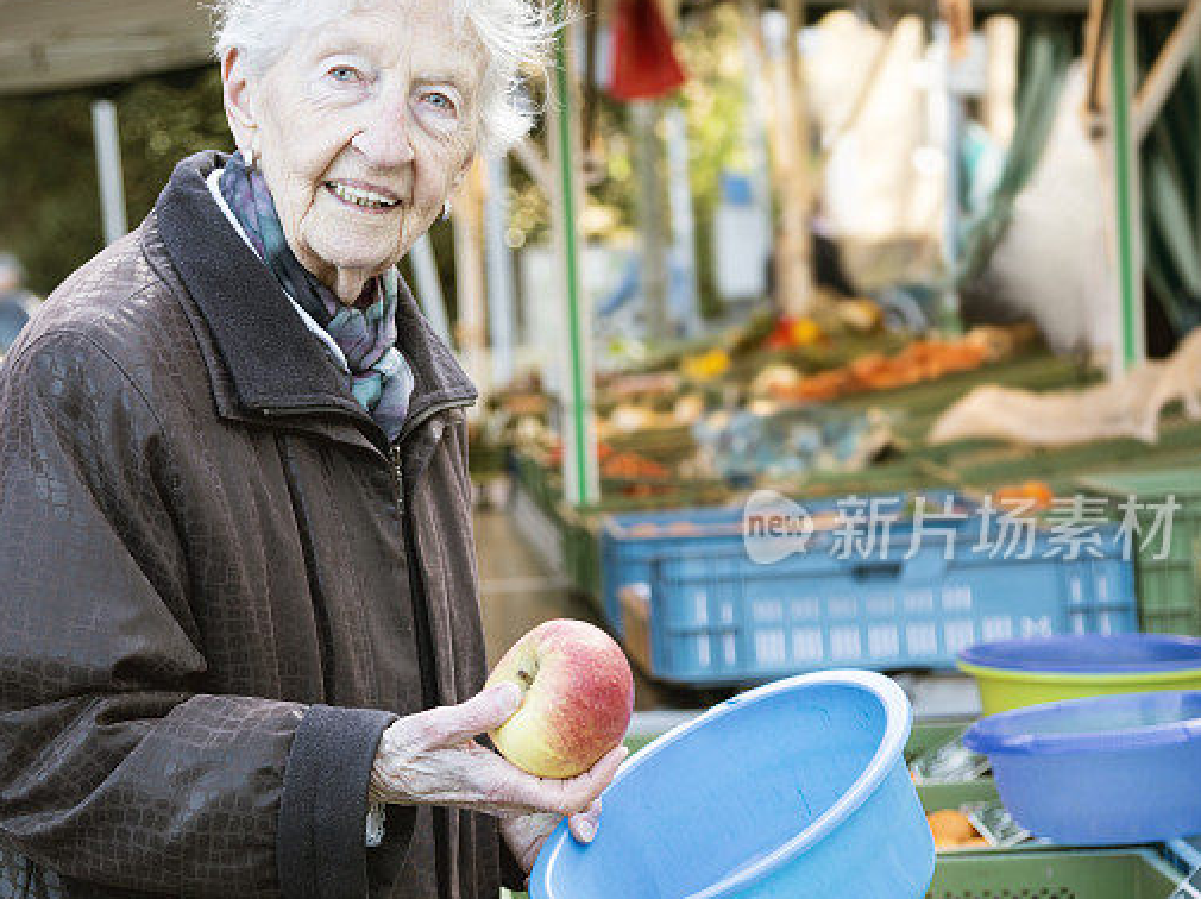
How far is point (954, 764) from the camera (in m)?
3.105
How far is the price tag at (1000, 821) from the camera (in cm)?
285.2
